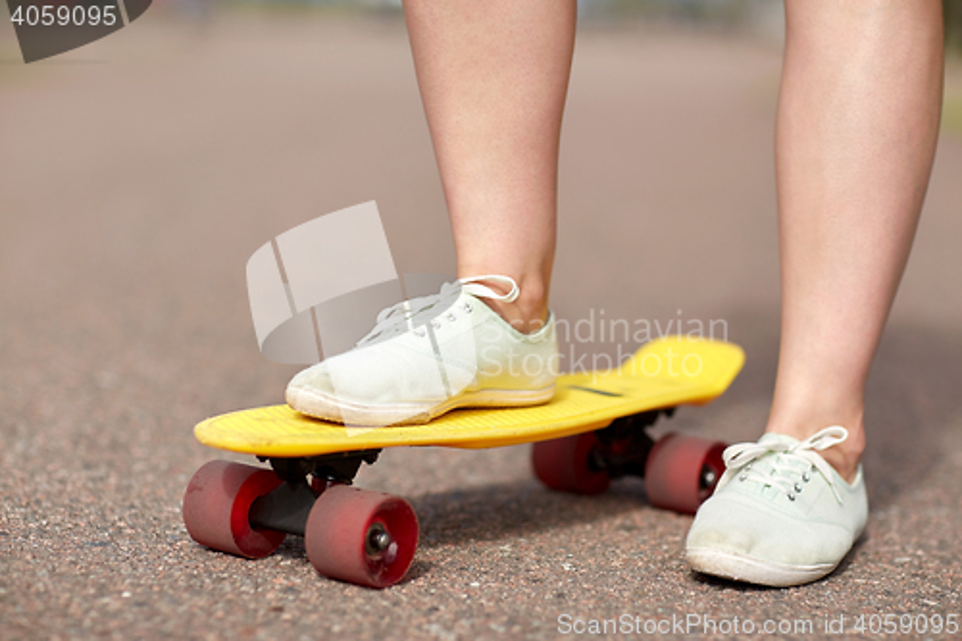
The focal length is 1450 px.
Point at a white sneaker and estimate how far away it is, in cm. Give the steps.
Location: (433, 362)
Endpoints: (287, 395), (555, 333)
Apparent span = √((555 - 287)² + (395 - 333)²) = 275 px
True span ≈ 22.3 cm
Depth = focal length × true span / apparent span = 1450 × 22.3 / 275 = 117.6 cm
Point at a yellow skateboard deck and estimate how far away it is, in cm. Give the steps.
Location: (503, 426)
Endpoints: (202, 441), (737, 372)
Apparent span = √((737 - 202)² + (441 - 372)²) = 539 px
True span ≈ 47.3 cm
Depth = focal length × true span / apparent span = 1450 × 47.3 / 539 = 127.2 cm
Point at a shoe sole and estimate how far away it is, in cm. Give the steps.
Location: (408, 410)
Endpoints: (289, 405), (553, 395)
Apparent span = √((553 - 289)² + (405 - 395)²) = 264 px
True span ≈ 20.6 cm
Depth = focal length × true span / apparent span = 1450 × 20.6 / 264 = 113.1 cm
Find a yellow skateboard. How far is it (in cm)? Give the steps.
Location: (387, 522)
Endpoints: (183, 514), (737, 372)
Apparent span = √((737 - 183)² + (514 - 372)²) = 572 px
True span ≈ 45.1 cm
Depth = focal length × true span / apparent span = 1450 × 45.1 / 572 = 114.3 cm
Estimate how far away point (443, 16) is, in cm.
123.1
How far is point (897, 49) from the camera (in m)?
1.17
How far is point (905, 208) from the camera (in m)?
1.20
